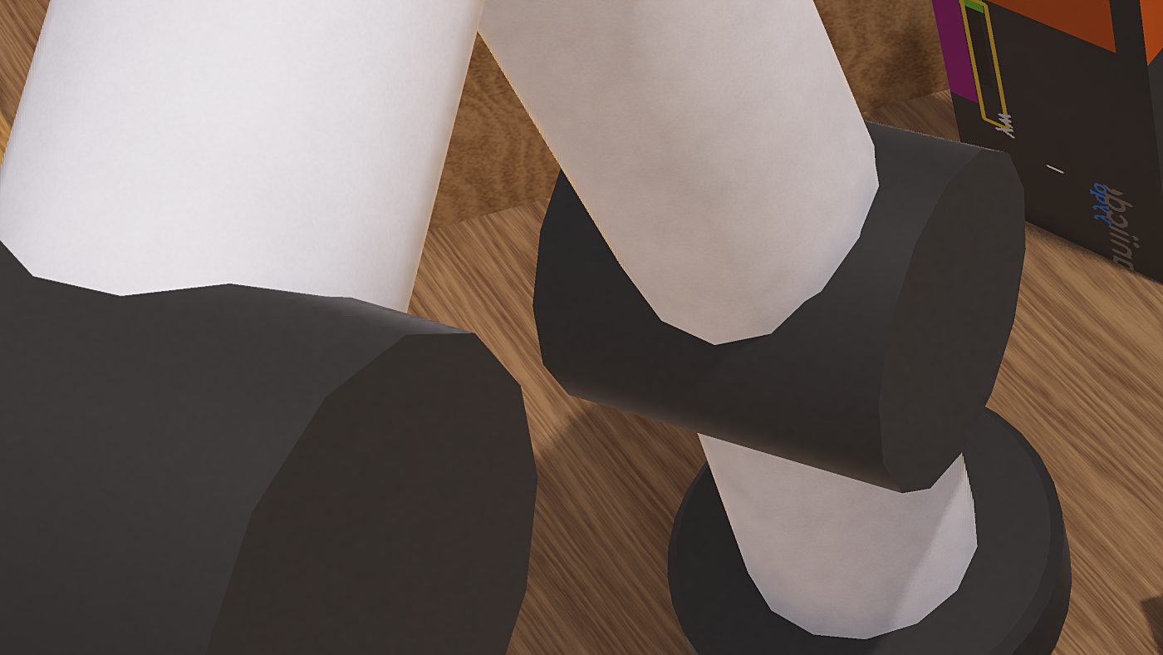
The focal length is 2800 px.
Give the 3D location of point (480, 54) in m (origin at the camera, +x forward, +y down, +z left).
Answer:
(1.069, -0.104, 0.039)

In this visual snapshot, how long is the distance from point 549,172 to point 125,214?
2.097 ft

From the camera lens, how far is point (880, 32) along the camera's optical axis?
1.09 metres

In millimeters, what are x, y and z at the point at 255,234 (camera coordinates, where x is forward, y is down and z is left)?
(493, -16, 57)

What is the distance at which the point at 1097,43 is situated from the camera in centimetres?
94.9

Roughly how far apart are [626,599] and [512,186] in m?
0.20

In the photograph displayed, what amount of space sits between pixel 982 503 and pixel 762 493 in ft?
0.38

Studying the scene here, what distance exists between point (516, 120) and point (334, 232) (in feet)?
1.97

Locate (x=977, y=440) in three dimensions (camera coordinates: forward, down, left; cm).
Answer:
(97.5, 4.0, -13.8)

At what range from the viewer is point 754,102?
71.2 centimetres

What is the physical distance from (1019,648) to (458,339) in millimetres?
483

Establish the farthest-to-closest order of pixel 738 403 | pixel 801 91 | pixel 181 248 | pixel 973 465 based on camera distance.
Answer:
pixel 973 465 → pixel 738 403 → pixel 801 91 → pixel 181 248

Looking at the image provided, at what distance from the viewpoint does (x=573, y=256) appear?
0.82 metres

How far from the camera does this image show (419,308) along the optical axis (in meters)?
1.12

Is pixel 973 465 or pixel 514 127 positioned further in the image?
pixel 514 127

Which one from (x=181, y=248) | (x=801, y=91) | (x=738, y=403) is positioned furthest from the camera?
(x=738, y=403)

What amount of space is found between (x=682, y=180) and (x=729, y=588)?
272mm

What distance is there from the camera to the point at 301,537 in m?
0.46

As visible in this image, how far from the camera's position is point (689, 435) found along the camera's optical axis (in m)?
1.05

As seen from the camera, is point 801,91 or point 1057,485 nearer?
point 801,91

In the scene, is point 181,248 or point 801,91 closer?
point 181,248

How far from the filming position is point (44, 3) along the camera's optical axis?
1.28 m

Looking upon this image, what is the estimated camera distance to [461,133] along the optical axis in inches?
43.33
